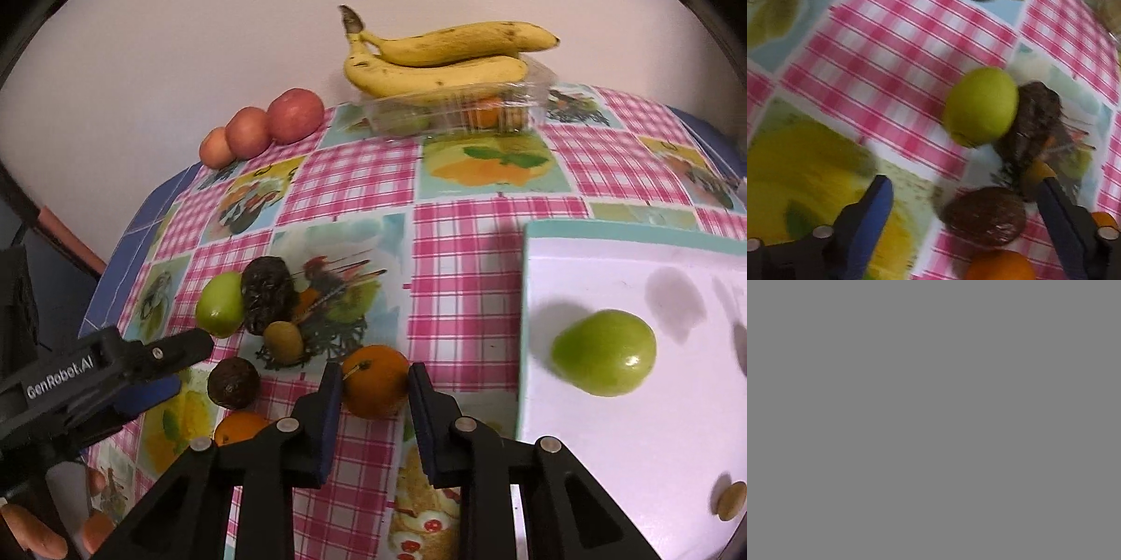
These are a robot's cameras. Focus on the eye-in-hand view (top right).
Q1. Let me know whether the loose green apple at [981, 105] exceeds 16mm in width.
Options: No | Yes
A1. Yes

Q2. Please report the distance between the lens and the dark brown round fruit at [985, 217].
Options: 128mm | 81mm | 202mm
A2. 128mm

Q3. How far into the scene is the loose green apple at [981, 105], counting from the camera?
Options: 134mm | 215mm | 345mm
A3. 134mm

